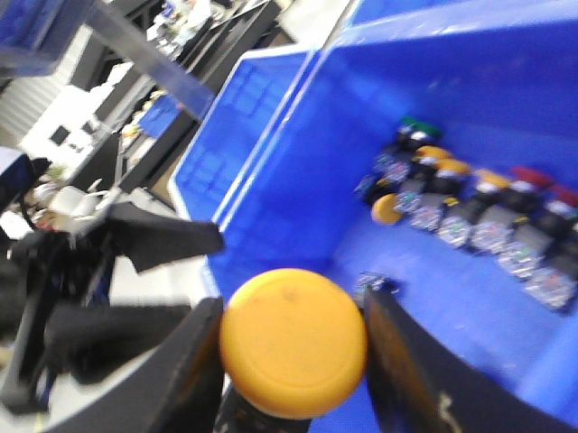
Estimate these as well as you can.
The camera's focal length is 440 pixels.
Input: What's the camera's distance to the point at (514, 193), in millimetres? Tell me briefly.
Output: The point at (514, 193) lies at roughly 394 millimetres from the camera.
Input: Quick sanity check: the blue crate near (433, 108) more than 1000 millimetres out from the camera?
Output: no
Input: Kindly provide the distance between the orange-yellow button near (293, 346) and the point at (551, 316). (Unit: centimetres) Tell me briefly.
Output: The distance from the orange-yellow button near (293, 346) to the point at (551, 316) is 29 centimetres.
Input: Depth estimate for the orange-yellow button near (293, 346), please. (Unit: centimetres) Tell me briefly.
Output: Seen from the camera, the orange-yellow button near (293, 346) lies at a depth of 10 centimetres.
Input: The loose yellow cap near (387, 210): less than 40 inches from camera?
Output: yes
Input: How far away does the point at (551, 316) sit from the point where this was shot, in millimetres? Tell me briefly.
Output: The z-distance from the camera to the point at (551, 316) is 322 millimetres.
